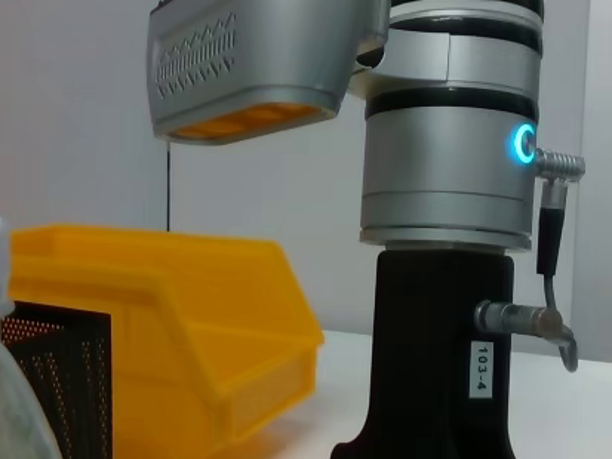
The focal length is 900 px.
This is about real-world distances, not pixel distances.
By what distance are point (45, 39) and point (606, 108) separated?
2.04 m

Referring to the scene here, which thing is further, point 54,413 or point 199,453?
point 199,453

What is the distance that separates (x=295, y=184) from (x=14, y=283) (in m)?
0.42

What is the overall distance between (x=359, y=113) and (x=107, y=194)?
0.25m

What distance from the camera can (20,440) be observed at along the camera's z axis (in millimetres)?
183

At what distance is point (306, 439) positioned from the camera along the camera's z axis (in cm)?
57.4

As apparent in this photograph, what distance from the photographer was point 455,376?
0.29m

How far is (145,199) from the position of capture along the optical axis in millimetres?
893

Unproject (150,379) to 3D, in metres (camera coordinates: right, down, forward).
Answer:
(-0.083, 0.080, 0.479)

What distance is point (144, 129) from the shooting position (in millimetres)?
881

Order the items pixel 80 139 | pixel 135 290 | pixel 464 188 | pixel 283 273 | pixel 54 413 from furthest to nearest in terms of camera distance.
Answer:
pixel 80 139
pixel 283 273
pixel 135 290
pixel 54 413
pixel 464 188

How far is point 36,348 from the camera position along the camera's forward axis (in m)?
0.37

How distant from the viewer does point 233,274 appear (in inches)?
23.45

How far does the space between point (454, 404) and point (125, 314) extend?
0.24 metres

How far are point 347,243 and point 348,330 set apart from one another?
0.287ft

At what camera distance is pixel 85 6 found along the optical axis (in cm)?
78.1

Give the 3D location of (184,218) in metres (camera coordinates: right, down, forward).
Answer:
(-0.126, -0.012, 0.934)

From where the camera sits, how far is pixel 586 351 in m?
2.57

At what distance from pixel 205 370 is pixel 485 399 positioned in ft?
0.66

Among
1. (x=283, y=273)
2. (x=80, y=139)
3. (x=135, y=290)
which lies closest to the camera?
(x=135, y=290)

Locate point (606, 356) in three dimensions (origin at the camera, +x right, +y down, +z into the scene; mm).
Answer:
(831, 351, 2546)

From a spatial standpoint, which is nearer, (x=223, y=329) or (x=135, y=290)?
(x=135, y=290)

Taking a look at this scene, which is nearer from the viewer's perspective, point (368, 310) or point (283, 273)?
point (283, 273)
